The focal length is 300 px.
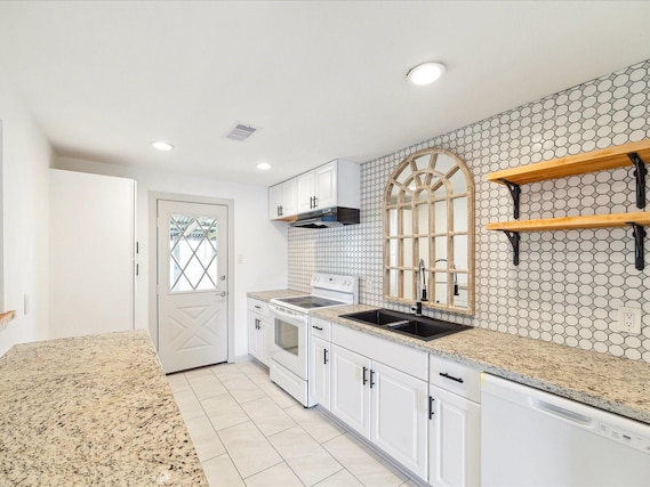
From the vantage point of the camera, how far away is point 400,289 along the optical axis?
2.53 meters

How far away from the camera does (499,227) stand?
171cm

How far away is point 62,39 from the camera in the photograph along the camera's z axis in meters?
1.18

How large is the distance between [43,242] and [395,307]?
8.84ft

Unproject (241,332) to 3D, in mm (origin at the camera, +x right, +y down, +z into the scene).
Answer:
(-1074, 1139, 3746)

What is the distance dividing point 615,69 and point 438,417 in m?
1.96

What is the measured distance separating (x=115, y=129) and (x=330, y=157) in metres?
1.72

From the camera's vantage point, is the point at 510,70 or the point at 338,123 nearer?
the point at 510,70

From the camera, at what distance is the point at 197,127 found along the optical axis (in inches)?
81.7

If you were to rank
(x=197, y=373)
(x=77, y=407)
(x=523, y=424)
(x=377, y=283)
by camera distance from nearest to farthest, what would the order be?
1. (x=77, y=407)
2. (x=523, y=424)
3. (x=377, y=283)
4. (x=197, y=373)

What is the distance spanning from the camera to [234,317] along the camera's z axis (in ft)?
12.1

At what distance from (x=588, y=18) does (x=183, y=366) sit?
4.11 meters

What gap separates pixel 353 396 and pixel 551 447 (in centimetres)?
122

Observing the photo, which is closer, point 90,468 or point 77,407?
point 90,468

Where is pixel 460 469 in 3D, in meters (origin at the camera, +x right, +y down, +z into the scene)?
(0.68, 1.15, 1.55)

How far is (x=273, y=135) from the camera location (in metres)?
2.23

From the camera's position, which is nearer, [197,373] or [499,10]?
[499,10]

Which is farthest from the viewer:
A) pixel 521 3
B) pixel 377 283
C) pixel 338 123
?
pixel 377 283

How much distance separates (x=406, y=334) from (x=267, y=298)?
6.23 ft

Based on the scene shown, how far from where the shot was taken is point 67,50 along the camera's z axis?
1.25 m

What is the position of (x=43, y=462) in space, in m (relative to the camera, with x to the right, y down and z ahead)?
(-0.61, 0.47, 0.61)

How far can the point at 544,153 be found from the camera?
5.81 feet

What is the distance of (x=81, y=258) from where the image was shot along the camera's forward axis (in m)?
2.20
